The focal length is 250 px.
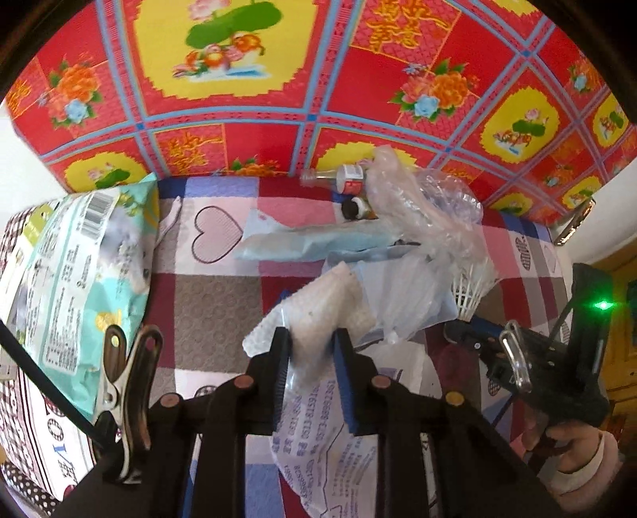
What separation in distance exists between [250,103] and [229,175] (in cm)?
9.3

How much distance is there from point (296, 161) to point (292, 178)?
19mm

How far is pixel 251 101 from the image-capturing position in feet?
0.48

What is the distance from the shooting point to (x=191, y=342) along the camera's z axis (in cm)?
16.8

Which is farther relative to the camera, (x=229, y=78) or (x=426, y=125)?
(x=426, y=125)

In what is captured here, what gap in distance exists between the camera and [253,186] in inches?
8.76

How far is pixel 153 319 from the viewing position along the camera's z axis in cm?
16.7

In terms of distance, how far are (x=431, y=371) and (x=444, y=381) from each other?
0.171 feet

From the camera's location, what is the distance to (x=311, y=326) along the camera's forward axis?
11.3cm

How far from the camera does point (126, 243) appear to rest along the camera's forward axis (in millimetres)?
147

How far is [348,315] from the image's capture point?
12.0 cm

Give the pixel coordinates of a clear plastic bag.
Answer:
(413, 207)

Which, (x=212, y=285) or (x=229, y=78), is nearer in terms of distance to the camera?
(x=229, y=78)

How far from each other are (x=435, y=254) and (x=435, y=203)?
0.310ft

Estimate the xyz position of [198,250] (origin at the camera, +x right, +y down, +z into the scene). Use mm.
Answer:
(-94, -19, 194)

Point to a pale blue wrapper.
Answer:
[311, 243]

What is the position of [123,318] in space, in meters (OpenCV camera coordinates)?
(-0.141, 0.036, 0.145)

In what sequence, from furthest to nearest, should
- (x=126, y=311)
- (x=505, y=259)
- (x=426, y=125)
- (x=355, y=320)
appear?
(x=505, y=259) → (x=426, y=125) → (x=126, y=311) → (x=355, y=320)

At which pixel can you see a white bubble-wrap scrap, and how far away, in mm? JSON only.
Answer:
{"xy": [319, 315], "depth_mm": 113}

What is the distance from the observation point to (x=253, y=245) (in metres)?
0.15
